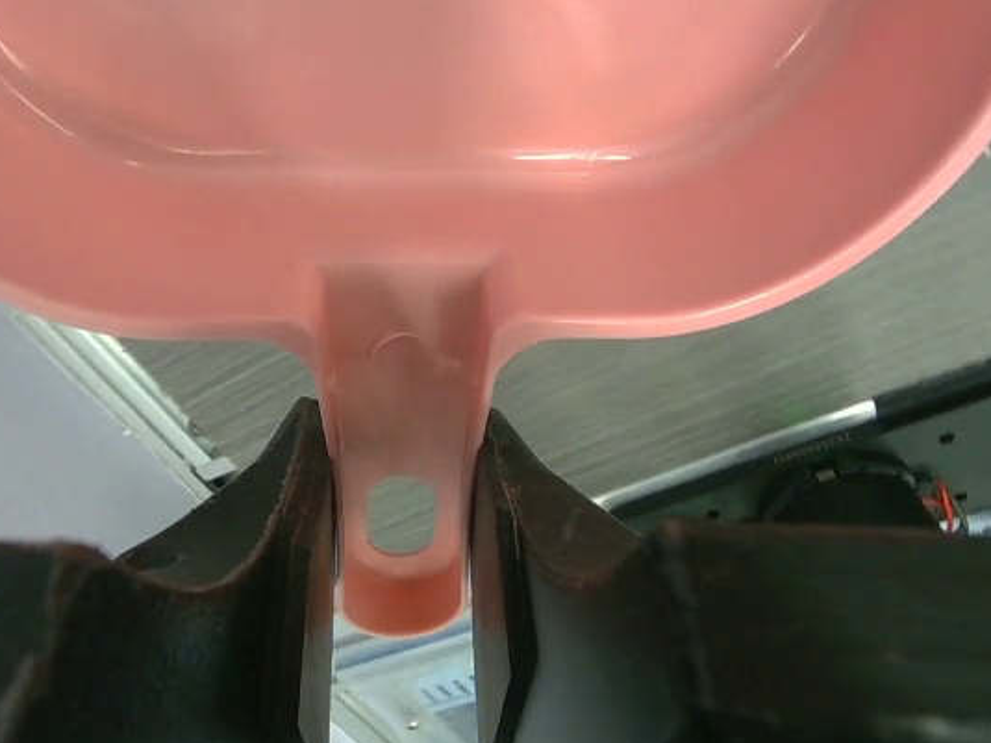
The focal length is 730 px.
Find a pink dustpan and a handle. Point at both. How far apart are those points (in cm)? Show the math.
Pink dustpan: pixel (404, 132), depth ≈ 11.3 cm
Handle: pixel (404, 377), depth ≈ 11.1 cm
Gap in the image plane ≈ 3.8 cm
Depth gap = 11.3 − 11.1 = 0.2 cm
Straight-line distance = √(gap in the image plane² + depth gap²) = √(3.8² + 0.2²) = 3.8 cm
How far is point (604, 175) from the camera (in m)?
0.114
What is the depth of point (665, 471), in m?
0.332
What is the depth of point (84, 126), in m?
0.110
